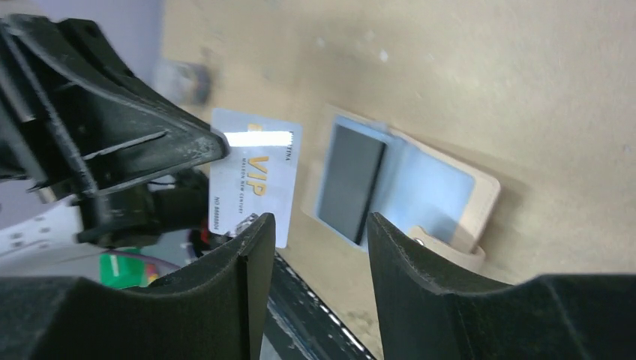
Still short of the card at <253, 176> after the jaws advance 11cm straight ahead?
No.
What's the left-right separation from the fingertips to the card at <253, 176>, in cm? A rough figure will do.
Left by 4cm.
